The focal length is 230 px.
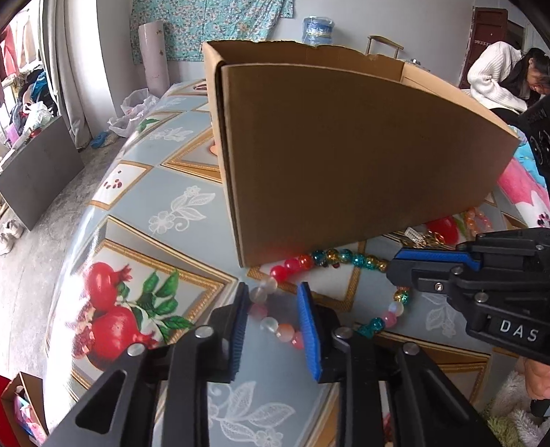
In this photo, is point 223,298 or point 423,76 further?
point 423,76

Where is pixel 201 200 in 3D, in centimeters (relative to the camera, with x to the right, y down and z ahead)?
(-6.0, -1.9, 17.6)

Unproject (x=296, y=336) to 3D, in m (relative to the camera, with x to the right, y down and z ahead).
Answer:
(0.012, 0.060, 0.109)

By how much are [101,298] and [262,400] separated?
0.12m

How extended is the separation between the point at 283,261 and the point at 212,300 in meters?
0.05

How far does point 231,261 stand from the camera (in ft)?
0.47

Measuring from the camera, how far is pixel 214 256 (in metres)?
0.14

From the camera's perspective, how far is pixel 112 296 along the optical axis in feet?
0.38

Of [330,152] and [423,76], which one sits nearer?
[330,152]

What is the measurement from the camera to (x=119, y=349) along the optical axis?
0.311ft

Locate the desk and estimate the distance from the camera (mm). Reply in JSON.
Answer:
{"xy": [182, 210], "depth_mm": 168}

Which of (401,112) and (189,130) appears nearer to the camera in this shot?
(401,112)

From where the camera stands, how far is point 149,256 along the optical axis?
0.455ft

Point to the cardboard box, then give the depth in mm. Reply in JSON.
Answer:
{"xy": [343, 155], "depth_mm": 88}

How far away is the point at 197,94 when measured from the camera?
364 mm

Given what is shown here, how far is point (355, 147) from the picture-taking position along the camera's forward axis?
0.09 metres

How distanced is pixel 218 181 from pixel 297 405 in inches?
7.01

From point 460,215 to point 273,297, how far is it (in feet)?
0.73

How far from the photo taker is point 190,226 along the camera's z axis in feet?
0.52
